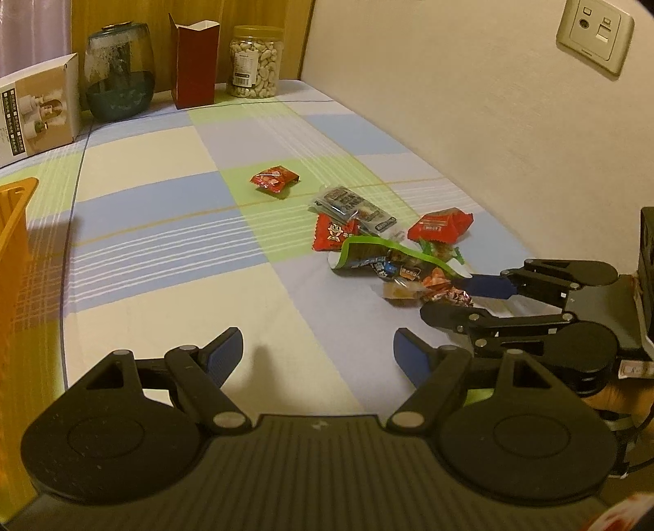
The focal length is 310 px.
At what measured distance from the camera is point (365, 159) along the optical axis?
1.289ft

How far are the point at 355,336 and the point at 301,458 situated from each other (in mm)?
158

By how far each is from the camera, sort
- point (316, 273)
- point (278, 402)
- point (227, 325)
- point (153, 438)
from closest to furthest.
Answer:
1. point (153, 438)
2. point (278, 402)
3. point (227, 325)
4. point (316, 273)

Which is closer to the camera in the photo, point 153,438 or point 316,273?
point 153,438

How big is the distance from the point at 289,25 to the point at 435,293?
636 mm

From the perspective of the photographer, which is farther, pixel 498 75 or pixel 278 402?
pixel 498 75

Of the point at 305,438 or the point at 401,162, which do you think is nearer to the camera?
the point at 305,438

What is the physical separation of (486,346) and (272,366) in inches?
5.03

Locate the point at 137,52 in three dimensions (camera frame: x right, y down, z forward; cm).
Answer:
(-28.4, -32.6, 33.5)

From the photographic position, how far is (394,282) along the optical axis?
22.5cm

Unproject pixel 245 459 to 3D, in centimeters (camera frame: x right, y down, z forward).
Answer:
(-1.4, 3.8, 4.8)

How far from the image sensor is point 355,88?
0.510 metres

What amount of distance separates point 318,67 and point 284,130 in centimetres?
28.8

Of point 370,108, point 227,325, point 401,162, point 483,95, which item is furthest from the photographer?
point 370,108

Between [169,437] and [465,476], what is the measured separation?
2.33 inches

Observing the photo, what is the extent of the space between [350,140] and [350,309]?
297mm

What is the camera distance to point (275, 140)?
39.0 cm

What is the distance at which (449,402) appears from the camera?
6.8 centimetres

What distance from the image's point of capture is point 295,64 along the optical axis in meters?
0.607

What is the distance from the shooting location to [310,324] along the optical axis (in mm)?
205

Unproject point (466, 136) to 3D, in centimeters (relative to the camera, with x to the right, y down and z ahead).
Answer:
(20.2, -16.6, 35.7)

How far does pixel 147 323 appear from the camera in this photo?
0.181 metres

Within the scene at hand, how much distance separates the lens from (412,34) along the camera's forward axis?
0.361 metres
